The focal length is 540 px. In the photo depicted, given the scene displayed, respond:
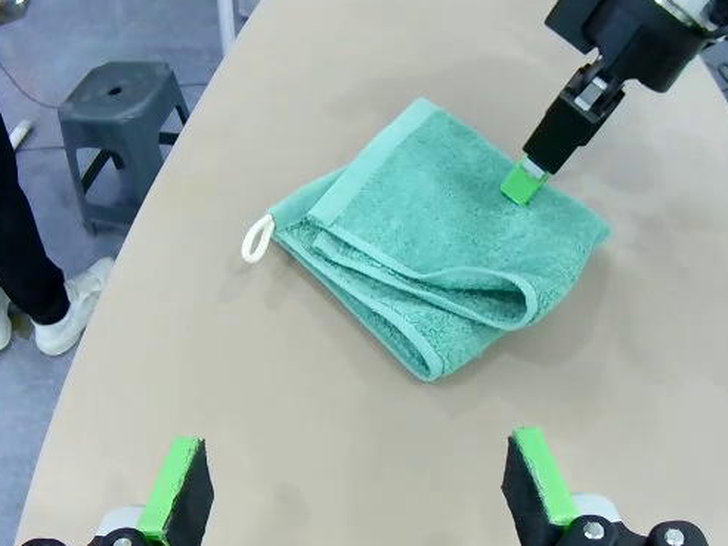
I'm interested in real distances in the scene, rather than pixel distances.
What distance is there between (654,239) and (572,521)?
0.371m

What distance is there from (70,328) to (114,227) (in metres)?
0.391

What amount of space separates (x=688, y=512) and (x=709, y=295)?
7.13 inches

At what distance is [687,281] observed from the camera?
14.74 inches

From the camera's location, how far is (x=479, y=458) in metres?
0.286

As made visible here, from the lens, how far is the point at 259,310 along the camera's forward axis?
33.2cm

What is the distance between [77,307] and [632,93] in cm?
127.5

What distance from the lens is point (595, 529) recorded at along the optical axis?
0.088 m

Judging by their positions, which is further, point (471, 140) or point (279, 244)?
point (471, 140)

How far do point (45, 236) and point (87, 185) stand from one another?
24.4 cm

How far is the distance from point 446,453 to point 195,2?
8.671ft

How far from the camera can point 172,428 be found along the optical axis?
0.282 m

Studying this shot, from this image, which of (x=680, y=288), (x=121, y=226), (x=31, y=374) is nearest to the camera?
(x=680, y=288)

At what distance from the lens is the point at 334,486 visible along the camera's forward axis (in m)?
0.272

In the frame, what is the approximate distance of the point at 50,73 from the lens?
196.8 centimetres

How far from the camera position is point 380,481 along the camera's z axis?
0.275 meters

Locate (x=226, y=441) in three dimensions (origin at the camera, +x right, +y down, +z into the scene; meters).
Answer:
(-0.076, 0.093, 0.281)

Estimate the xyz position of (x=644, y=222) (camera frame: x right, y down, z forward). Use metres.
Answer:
(0.235, -0.045, 0.408)

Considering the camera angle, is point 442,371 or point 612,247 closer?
point 442,371

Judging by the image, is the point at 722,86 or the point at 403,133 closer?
the point at 403,133

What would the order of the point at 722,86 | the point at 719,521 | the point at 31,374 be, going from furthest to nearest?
the point at 722,86 > the point at 31,374 > the point at 719,521

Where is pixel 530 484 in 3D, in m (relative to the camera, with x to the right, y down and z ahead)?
(0.037, 0.046, 0.108)

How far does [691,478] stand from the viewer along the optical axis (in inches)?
11.05
